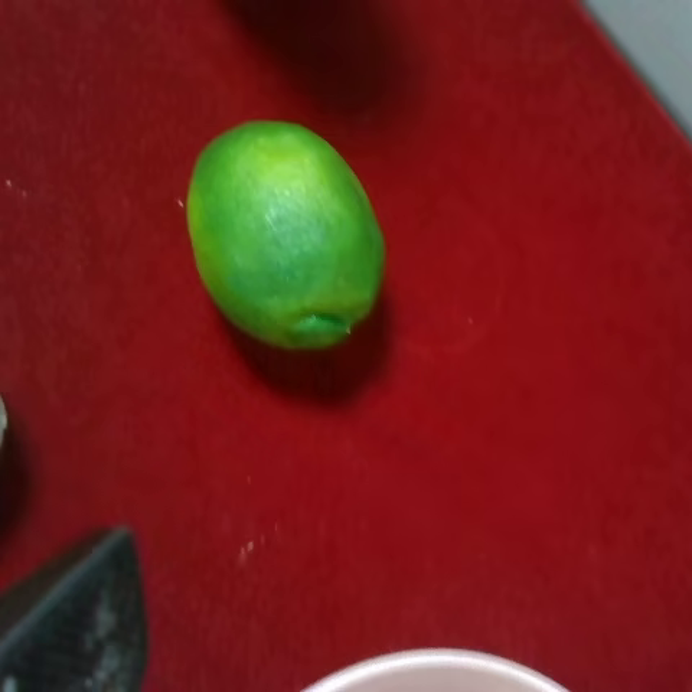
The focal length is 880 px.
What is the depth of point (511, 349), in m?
0.359
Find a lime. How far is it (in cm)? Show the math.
Position in the image: (283, 227)
Edges: (230, 130), (336, 342)
Apparent size = √((336 − 230)² + (342 − 130)²) = 237 px
Physical size ≈ 8.0 cm
Distance from the camera = focal length × physical size / apparent size = 880 × 8.0 / 237 = 29.7 cm
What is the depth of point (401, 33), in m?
0.370
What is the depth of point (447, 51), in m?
0.374
